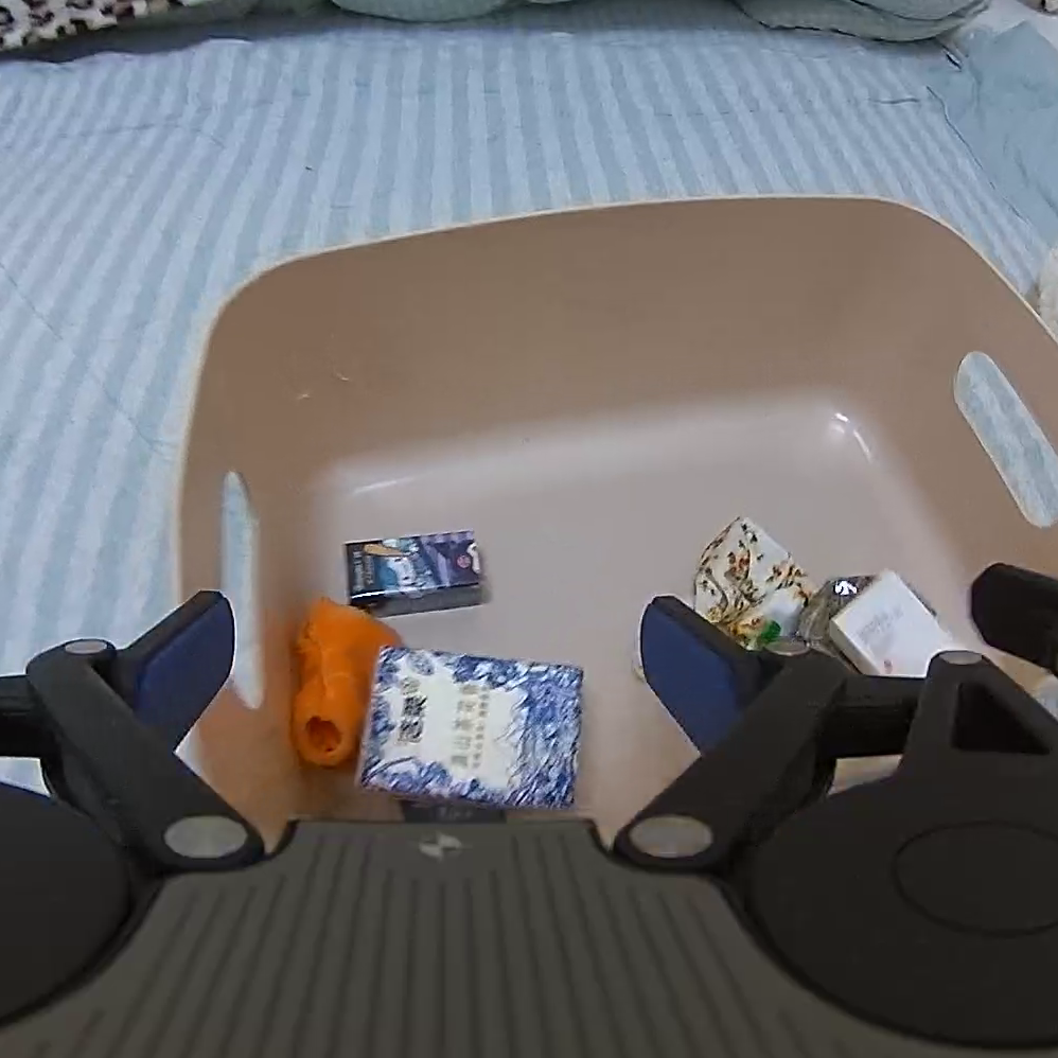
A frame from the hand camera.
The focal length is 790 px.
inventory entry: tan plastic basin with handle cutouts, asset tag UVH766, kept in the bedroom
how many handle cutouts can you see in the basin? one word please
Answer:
two
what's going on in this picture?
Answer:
a gripper is held over a tan plastic basin with a few small boxes, an orange object and other bits in it, sitting on some bedding.
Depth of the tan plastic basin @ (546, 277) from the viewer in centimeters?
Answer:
29.0 centimetres.
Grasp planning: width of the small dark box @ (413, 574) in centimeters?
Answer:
2.9 centimetres.
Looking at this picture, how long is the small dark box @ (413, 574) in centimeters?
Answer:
5.0 centimetres.
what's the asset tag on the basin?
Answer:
UVH766
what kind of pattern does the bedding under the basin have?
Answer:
light blue and white stripes
